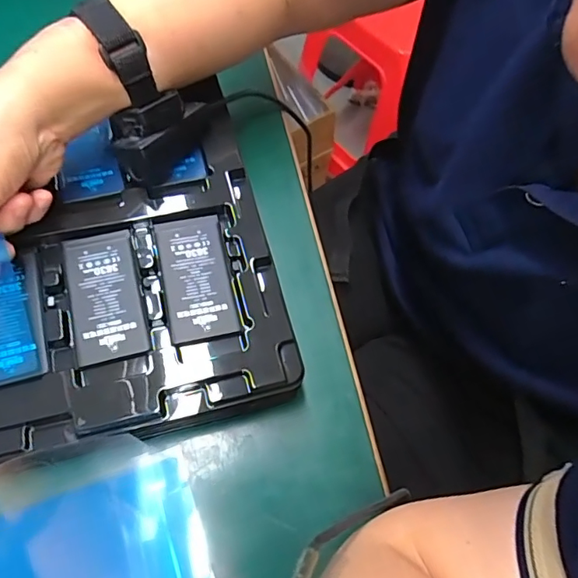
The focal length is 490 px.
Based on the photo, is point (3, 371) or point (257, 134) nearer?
point (3, 371)

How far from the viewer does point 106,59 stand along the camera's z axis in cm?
29.3

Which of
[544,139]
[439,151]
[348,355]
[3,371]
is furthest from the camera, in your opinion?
[348,355]

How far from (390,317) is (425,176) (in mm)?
233

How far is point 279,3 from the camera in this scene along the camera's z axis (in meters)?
0.34

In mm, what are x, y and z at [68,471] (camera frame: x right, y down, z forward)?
(-135, 112, 301)

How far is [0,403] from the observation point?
27.5 centimetres

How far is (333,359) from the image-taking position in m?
0.35

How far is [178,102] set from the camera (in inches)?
12.69

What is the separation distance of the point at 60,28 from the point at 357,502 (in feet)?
1.10

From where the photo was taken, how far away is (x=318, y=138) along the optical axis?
1.02 metres

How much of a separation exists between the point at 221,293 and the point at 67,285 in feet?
0.32

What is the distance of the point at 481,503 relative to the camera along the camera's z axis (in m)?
0.25

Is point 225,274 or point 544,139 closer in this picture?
point 544,139

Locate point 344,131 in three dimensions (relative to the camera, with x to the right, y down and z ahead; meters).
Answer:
(0.161, -0.462, 1.443)

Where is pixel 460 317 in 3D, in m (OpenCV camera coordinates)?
(0.122, 0.020, 0.352)

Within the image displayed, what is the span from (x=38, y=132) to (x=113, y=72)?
59 mm

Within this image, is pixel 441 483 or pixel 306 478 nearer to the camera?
pixel 306 478

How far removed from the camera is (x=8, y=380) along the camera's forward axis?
279mm

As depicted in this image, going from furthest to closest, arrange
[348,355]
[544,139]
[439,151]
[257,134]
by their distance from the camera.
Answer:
[257,134] > [348,355] > [439,151] > [544,139]

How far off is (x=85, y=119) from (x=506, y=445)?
0.44 metres

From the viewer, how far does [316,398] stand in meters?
0.35

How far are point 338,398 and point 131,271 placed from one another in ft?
0.54
